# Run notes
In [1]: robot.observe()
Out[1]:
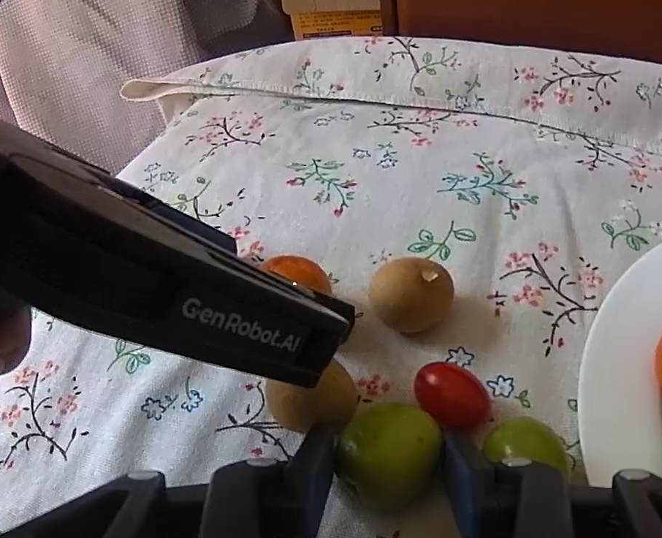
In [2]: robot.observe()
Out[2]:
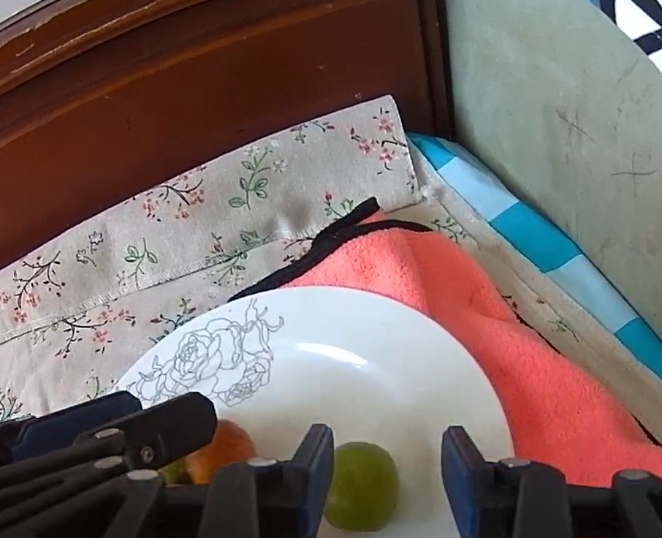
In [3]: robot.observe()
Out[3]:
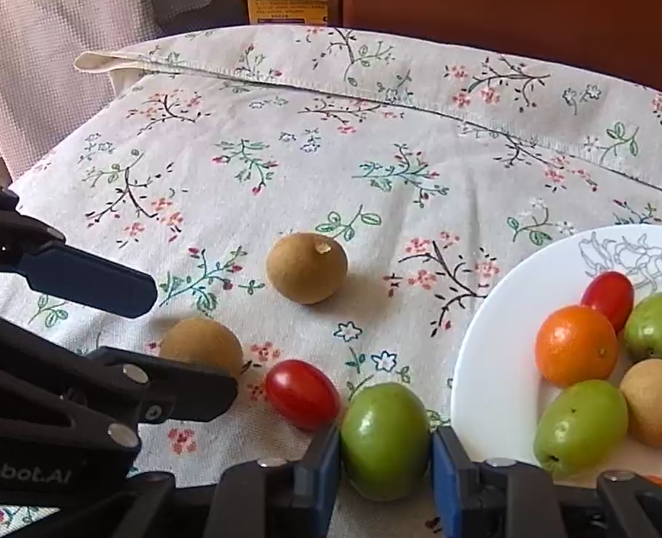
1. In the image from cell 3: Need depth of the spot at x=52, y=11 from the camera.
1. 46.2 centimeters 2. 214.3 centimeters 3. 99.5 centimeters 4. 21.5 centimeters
1.
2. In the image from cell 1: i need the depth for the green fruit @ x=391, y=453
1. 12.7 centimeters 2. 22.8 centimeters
1.
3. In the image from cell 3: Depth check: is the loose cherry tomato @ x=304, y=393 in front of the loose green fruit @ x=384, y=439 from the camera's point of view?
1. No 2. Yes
1.
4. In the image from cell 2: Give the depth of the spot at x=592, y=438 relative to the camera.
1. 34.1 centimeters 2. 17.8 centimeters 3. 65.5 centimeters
2.
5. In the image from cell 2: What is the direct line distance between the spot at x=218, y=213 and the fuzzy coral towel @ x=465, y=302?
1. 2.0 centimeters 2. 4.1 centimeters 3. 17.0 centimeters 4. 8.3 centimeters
3.
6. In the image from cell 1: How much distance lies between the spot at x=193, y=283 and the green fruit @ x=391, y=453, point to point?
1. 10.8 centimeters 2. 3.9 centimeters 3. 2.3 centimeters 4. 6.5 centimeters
4.
